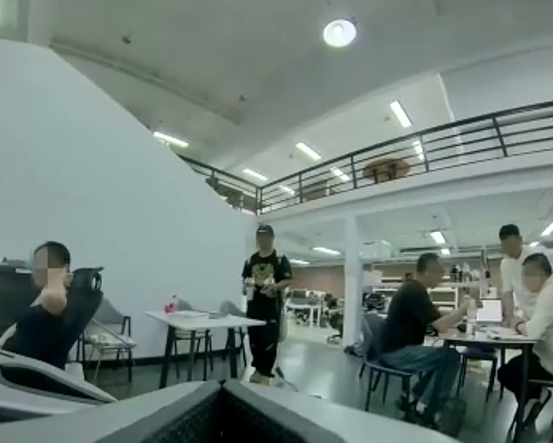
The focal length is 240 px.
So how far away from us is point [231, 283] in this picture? ~3.2 metres
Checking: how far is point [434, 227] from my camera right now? ~4.6 metres
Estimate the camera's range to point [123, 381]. ~1.6 metres
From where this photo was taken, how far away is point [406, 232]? ~5.0 metres
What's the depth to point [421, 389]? ~1.4 metres
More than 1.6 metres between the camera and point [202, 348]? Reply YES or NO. YES
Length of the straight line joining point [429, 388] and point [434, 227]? ~3.9 metres
